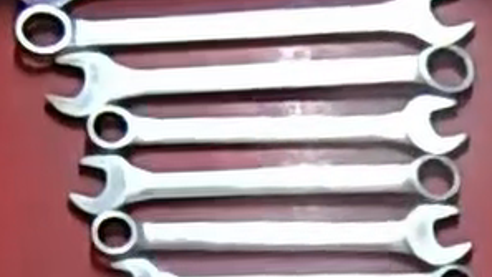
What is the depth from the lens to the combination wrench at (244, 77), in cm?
71.7
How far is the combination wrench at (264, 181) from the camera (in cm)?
69.8
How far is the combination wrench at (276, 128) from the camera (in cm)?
70.5
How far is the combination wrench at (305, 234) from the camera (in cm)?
68.5
